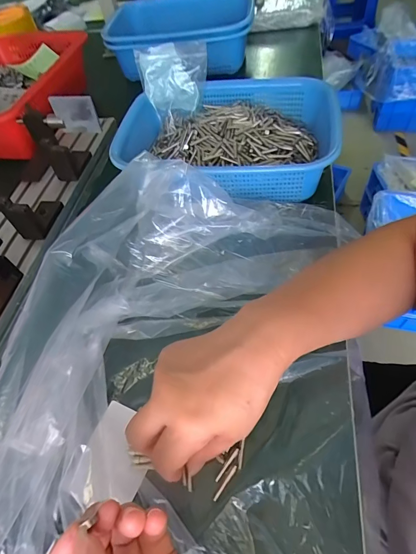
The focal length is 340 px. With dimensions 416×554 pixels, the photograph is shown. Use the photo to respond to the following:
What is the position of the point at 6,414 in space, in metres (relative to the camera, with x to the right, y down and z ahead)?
(-0.131, 0.089, 0.218)

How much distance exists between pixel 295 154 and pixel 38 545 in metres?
0.475

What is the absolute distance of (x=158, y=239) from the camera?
1.198ft

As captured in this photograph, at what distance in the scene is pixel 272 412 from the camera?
29.1 centimetres

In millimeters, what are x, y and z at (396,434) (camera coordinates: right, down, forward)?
(207, 173, 368)

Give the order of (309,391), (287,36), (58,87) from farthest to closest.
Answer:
(287,36) > (58,87) > (309,391)

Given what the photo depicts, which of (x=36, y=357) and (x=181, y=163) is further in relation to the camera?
(x=181, y=163)

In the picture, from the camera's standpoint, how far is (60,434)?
0.855 ft

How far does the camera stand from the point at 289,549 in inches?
8.96

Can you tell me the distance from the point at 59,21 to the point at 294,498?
1.107 meters

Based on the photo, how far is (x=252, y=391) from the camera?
235 millimetres

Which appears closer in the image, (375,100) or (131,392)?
(131,392)

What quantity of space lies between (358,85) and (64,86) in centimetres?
173.8

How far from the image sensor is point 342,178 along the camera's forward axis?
1.507 metres

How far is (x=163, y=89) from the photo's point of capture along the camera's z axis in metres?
0.491

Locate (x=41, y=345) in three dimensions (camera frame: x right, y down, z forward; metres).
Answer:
(-0.121, 0.050, 0.245)

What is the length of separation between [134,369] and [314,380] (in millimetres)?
167

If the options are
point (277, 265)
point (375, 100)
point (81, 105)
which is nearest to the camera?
point (277, 265)

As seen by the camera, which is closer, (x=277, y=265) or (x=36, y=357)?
(x=36, y=357)

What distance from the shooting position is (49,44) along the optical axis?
652 mm

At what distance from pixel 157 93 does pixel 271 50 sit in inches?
16.27

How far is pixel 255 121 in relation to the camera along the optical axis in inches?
18.01

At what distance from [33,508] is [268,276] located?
10.88 inches
